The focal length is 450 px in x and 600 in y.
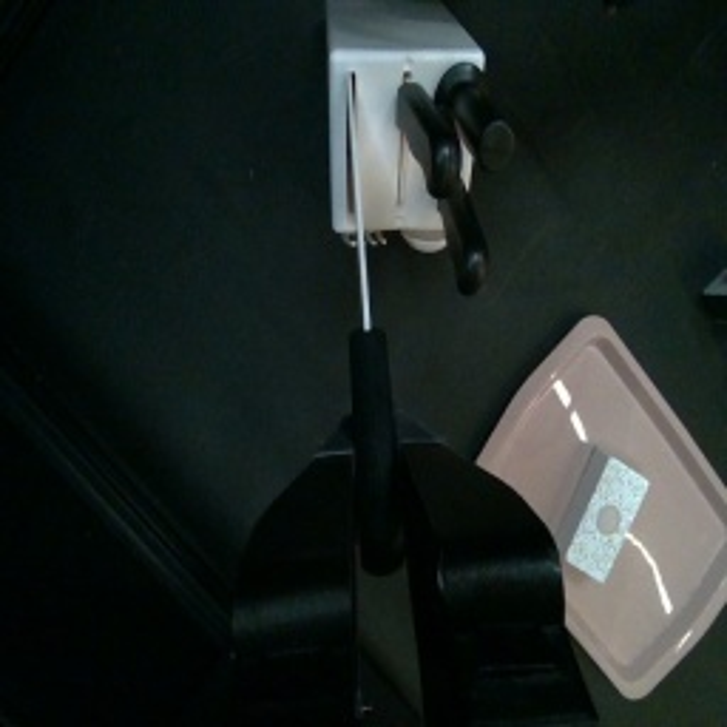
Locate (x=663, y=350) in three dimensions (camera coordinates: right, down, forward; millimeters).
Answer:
(229, -9, 339)

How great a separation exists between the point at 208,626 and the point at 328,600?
12.22 inches

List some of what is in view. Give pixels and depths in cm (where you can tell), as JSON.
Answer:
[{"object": "cleaver", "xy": [364, 285]}, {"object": "holder", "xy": [384, 115], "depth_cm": 20.7}]

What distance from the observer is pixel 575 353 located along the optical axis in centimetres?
33.0

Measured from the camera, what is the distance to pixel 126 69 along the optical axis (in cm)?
30.3

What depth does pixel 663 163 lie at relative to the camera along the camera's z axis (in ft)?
1.063

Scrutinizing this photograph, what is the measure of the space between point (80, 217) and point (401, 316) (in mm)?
235

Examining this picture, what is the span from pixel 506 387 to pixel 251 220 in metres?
0.210

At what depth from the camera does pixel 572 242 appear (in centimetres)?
32.8

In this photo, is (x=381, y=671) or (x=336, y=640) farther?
(x=381, y=671)

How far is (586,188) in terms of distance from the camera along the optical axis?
1.063 ft

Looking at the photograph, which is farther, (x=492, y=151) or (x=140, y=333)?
(x=140, y=333)

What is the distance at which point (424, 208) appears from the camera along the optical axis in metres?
0.228

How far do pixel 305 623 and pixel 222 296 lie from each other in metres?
0.278

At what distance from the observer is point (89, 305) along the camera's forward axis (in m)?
0.320

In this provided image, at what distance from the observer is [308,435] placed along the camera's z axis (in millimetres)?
336

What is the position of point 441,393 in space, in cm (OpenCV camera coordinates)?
(5.8, 1.5, 33.6)
